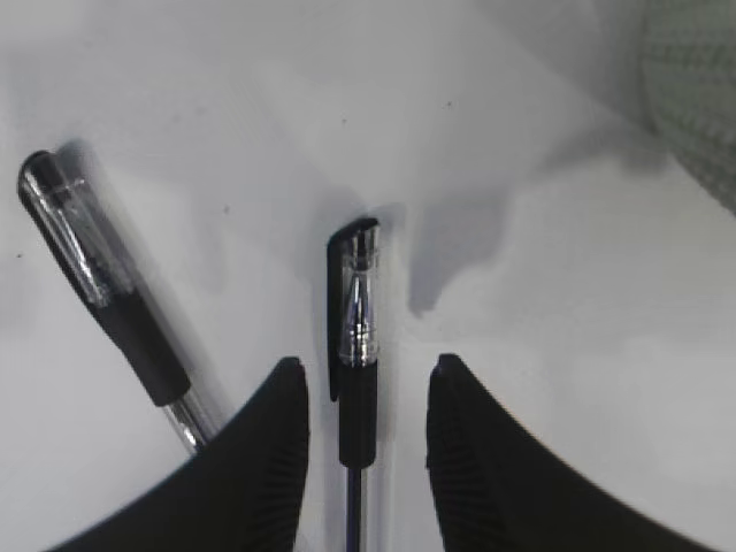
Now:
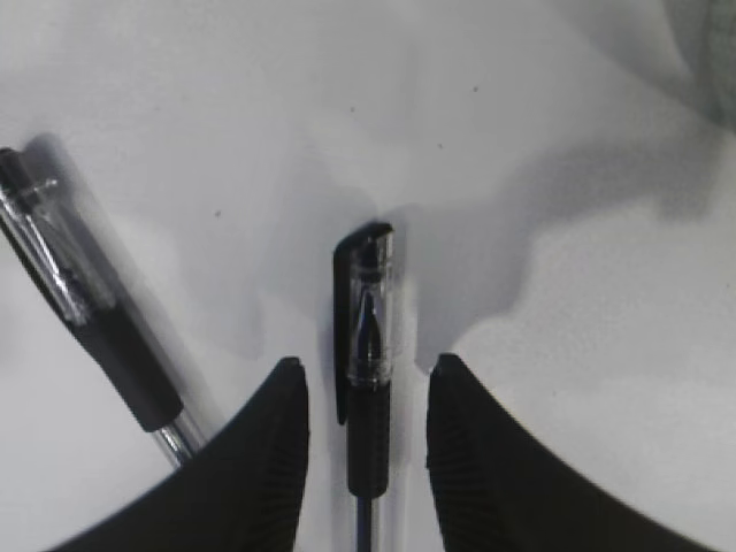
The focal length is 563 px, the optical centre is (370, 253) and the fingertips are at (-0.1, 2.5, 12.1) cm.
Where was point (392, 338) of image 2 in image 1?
[378, 319]
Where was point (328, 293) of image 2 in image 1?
[322, 280]
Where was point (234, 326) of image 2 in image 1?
[237, 309]
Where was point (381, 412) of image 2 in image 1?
[369, 388]
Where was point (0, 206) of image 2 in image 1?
[36, 201]
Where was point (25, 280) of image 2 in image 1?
[51, 262]
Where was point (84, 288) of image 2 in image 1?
[106, 274]
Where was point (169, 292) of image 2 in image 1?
[180, 277]
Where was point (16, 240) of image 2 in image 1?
[48, 230]
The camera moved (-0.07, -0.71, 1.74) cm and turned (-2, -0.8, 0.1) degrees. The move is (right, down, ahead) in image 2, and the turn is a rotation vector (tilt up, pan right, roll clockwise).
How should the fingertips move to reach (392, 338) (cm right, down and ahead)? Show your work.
Match in image 1: (378, 319)
Lens distortion: small
Without the rotation = (378, 319) rotated by (2, 0.8, -0.1) degrees = (386, 299)
Disparity in y = 299 - 338 = -39 px
Pixels from centre = 299 - 253 = 46 px
Depth = (focal length × move down - pixels from centre × move ahead) / disparity = (563 × (-0.71) - 46 × 1.74) / (-39) = (-399.73 - 80.04) / (-39) = -479.77 / (-39) = 12.3 cm
Right of the camera = (x - centre x) × depth / focal length = (392 - 370) × 12.3 / 563 = 0.5 cm
Down from the camera = (y - centre y) × depth / focal length = (338 - 253) × 12.3 / 563 = 1.9 cm
From the fingertips = (right, down, depth) - fingertips = (0.5, 1.9, 12.3) - (-0.1, 2.5, 12.1) = (0.6, -0.6, 0.2) cm
Would the fingertips close on that exact spot? yes
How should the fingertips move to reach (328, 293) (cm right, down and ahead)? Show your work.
Match in image 1: (322, 280)
Lens distortion: small
Without the rotation = (322, 280) rotated by (2, 0.8, -0.1) degrees = (330, 260)
Disparity in y = 260 - 293 = -33 px
Pixels from centre = 260 - 253 = 7 px
Depth = (focal length × move down - pixels from centre × move ahead) / disparity = (563 × (-0.71) - 7 × 1.74) / (-33) = (-399.73 - 12.18) / (-33) = -411.91 / (-33) = 12.5 cm
Right of the camera = (x - centre x) × depth / focal length = (328 - 370) × 12.5 / 563 = -0.9 cm
Down from the camera = (y - centre y) × depth / focal length = (293 - 253) × 12.5 / 563 = 0.9 cm
From the fingertips = (right, down, depth) - fingertips = (-0.9, 0.9, 12.5) - (-0.1, 2.5, 12.1) = (-0.8, -1.6, 0.4) cm
Would the fingertips close on that exact spot? maybe
